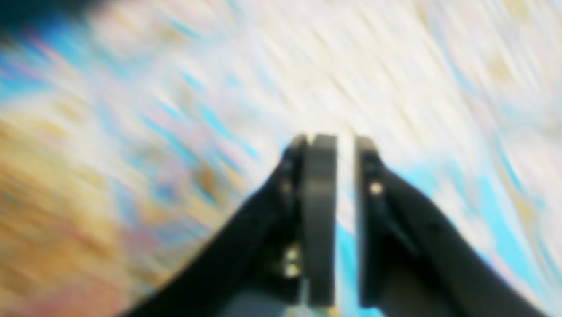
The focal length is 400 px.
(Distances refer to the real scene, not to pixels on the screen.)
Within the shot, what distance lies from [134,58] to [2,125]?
6.4 cm

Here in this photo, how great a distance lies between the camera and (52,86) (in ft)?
0.661

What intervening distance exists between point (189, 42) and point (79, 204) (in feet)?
0.296

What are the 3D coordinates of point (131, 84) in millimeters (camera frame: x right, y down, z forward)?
(-68, -34, 201)

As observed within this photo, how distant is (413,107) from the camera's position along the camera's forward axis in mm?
194

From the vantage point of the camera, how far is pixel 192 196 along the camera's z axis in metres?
0.183

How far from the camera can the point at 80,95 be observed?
0.656ft

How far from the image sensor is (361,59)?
0.665 ft

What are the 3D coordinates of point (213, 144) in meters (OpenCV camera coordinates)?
(-0.030, -0.006, 0.190)

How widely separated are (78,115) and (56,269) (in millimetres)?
68

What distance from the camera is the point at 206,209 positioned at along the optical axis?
0.593 feet

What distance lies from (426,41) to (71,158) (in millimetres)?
179

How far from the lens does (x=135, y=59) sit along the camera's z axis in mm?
205

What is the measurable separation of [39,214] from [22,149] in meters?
0.032

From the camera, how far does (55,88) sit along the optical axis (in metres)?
0.201

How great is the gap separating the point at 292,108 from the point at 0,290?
0.469 feet

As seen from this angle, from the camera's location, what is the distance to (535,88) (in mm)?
195

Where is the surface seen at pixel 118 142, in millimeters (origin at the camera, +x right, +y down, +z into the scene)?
(-72, -7, 192)
